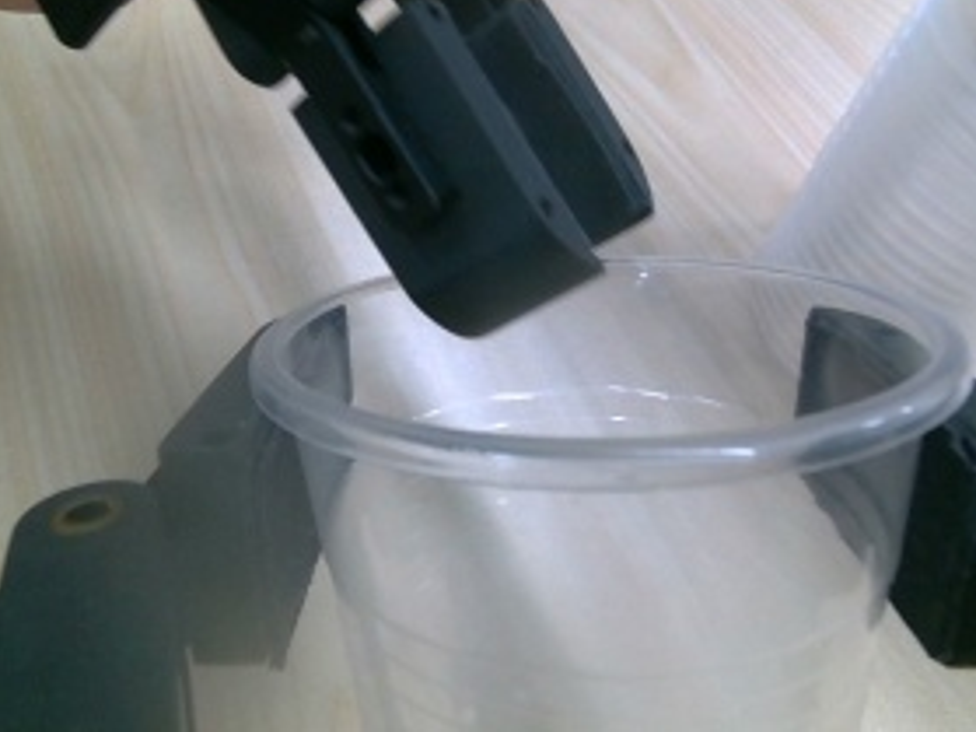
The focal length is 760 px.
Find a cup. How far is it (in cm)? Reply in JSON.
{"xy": [610, 478], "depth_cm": 5.9}
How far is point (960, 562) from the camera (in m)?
0.074
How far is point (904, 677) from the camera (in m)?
0.165
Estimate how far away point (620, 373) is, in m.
0.143
